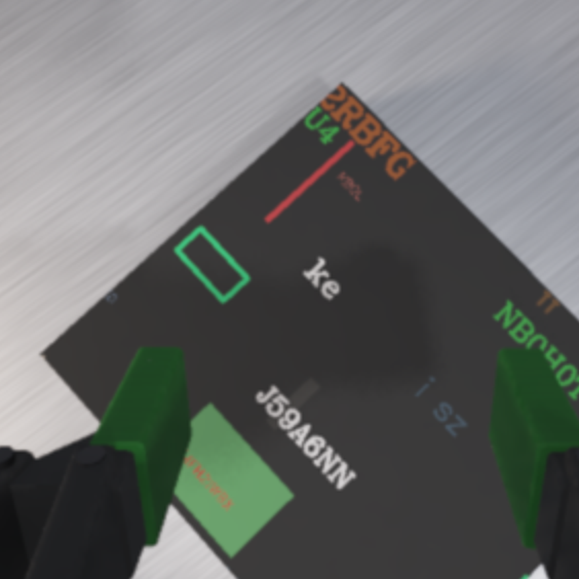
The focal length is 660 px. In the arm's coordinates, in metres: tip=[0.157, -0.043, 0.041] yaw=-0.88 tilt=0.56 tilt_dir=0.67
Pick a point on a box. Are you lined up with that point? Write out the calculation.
Box: at (350, 384)
Going straight down, the gripper lands at: (336, 379)
Offset right in the image ≈ 0.004 m
Offset up in the image ≈ -0.002 m
Image right, in the arm's axes = (cos(yaw), sin(yaw)) = (cos(-0.88), sin(-0.88)) = (0.637, -0.771)
Image up, in the arm's axes = (-sin(yaw), cos(yaw)) = (0.771, 0.637)
Move = offset right × image right + offset up × image up = 0.004 × (0.637, -0.771) + (-0.002) × (0.771, 0.637) = (0.001, -0.004) m
Goal = tip + move = (0.157, -0.043) + (0.001, -0.004) = (0.158, -0.047) m
Length of the move = √(0.001² + (-0.004)²) = 0.004 m
Lined up (within 0.02 m)? 0.004 < 0.02, so yes
